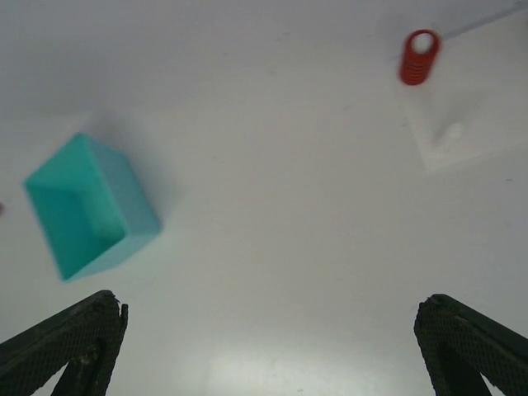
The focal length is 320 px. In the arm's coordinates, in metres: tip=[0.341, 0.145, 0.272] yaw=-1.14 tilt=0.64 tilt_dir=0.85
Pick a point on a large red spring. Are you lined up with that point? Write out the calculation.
Large red spring: pixel (422, 43)
Where the gripper would land, going straight down: (338, 258)
Error right in the picture ≈ 0.082 m
Error up in the picture ≈ 0.183 m
Picture right, in the arm's axes = (cos(yaw), sin(yaw)) = (cos(-1.14), sin(-1.14)) = (0.418, -0.909)
Picture up, in the arm's axes = (-sin(yaw), cos(yaw)) = (0.909, 0.418)
Move = error right · picture right + error up · picture up = 0.082 · (0.418, -0.909) + 0.183 · (0.909, 0.418) = (0.201, 0.002) m
Target = tip + move = (0.341, 0.145) + (0.201, 0.002) = (0.542, 0.147) m
Distance to move = √(0.201² + 0.002²) = 0.201 m
Lined up (within 0.02 m)? 0.201 ≥ 0.02, so no
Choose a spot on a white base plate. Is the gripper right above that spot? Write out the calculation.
White base plate: pixel (475, 88)
Where the gripper would land, going straight down: (338, 258)
Error right in the picture ≈ 0.136 m
Error up in the picture ≈ 0.162 m
Picture right, in the arm's axes = (cos(yaw), sin(yaw)) = (cos(-1.14), sin(-1.14)) = (0.418, -0.909)
Picture up, in the arm's axes = (-sin(yaw), cos(yaw)) = (0.909, 0.418)
Move = error right · picture right + error up · picture up = 0.136 · (0.418, -0.909) + 0.162 · (0.909, 0.418) = (0.204, -0.056) m
Target = tip + move = (0.341, 0.145) + (0.204, -0.056) = (0.545, 0.089) m
Distance to move = √(0.204² + (-0.056)²) = 0.212 m
Lined up (within 0.02 m)? 0.212 ≥ 0.02, so no
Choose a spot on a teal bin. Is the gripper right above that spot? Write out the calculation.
Teal bin: pixel (96, 214)
Where the gripper would land, going straight down: (338, 258)
Error right in the picture ≈ -0.321 m
Error up in the picture ≈ 0.054 m
Picture right, in the arm's axes = (cos(yaw), sin(yaw)) = (cos(-1.14), sin(-1.14)) = (0.418, -0.909)
Picture up, in the arm's axes = (-sin(yaw), cos(yaw)) = (0.909, 0.418)
Move = error right · picture right + error up · picture up = -0.321 · (0.418, -0.909) + 0.054 · (0.909, 0.418) = (-0.085, 0.314) m
Target = tip + move = (0.341, 0.145) + (-0.085, 0.314) = (0.256, 0.459) m
Distance to move = √((-0.085)² + 0.314²) = 0.325 m
Lined up (within 0.02 m)? 0.325 ≥ 0.02, so no
